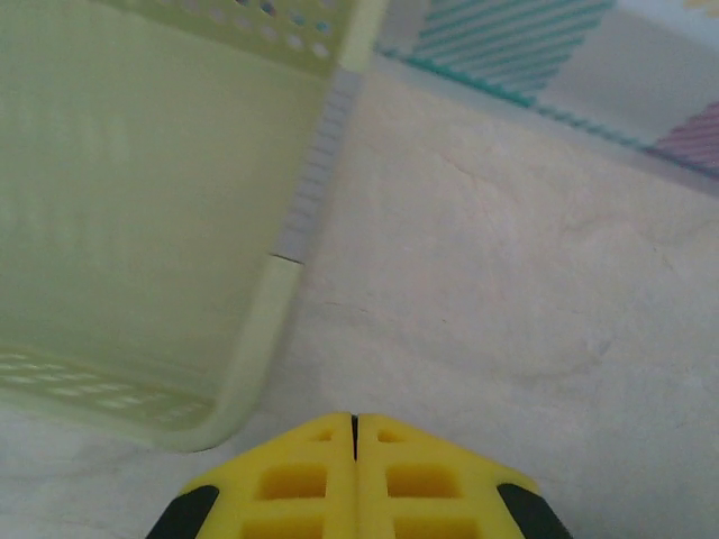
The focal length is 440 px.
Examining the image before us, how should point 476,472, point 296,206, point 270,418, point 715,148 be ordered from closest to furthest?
point 476,472
point 296,206
point 270,418
point 715,148

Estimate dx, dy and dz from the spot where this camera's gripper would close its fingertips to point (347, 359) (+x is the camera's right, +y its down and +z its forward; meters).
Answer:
(-0.003, 0.010, 0.131)

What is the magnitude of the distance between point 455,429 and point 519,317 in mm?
71

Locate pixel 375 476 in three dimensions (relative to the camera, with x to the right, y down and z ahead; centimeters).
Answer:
(0.3, 3.1, 6.6)

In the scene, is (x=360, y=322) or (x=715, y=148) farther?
(x=715, y=148)

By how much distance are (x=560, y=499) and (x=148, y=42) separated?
1.069 ft

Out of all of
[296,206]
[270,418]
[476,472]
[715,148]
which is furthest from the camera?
[715,148]

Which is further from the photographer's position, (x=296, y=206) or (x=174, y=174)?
(x=174, y=174)

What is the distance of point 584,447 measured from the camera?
9.04 inches

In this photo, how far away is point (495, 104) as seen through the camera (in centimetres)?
28.7

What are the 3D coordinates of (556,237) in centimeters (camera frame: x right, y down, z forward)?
(12.0, -2.0, 25.9)

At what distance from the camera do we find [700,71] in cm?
24.0

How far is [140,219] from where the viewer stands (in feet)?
0.726

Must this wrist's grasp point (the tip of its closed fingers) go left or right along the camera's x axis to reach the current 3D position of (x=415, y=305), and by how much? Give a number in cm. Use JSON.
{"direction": "right", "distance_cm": 3.2}

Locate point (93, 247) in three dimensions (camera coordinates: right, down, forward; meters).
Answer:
(-0.128, -0.012, 0.217)

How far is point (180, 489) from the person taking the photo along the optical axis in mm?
199

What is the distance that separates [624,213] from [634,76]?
8.0 centimetres

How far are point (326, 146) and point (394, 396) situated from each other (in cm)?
12.9

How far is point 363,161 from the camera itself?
254 mm

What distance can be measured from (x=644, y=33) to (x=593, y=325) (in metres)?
0.158

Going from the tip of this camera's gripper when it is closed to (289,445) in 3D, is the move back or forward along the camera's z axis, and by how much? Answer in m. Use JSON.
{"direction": "back", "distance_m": 0.018}

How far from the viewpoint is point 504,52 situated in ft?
0.867

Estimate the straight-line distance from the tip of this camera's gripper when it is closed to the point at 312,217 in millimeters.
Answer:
81

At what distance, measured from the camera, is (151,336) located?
8.37 inches

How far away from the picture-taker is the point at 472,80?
28.9 centimetres

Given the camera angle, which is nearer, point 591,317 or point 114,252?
point 114,252

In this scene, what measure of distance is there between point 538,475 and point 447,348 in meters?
0.078
